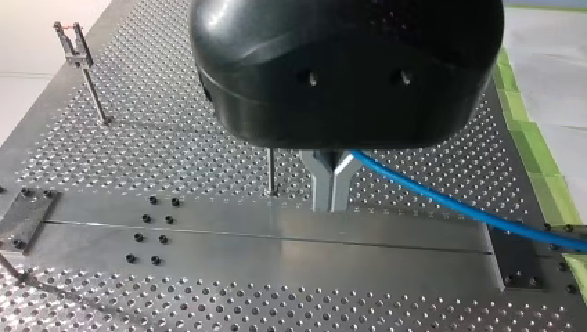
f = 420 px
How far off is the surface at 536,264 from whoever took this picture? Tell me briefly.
Around 52.4 cm.

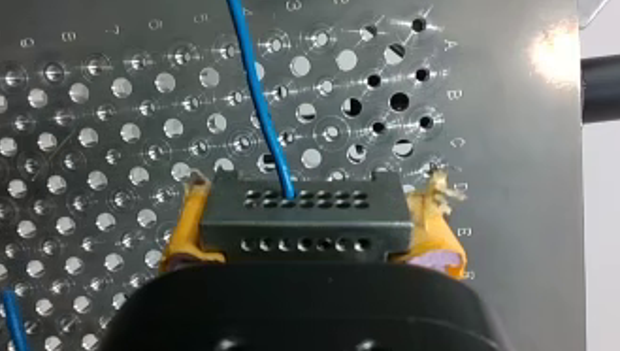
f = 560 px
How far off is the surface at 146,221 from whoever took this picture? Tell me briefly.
Around 26.8 cm.

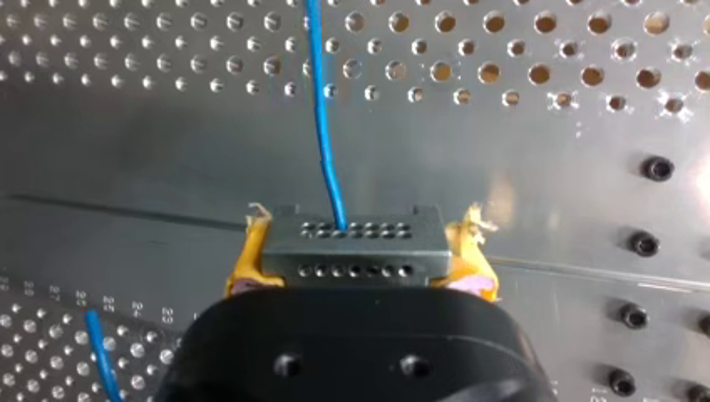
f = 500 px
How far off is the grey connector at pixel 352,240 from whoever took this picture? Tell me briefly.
Around 11.6 cm.

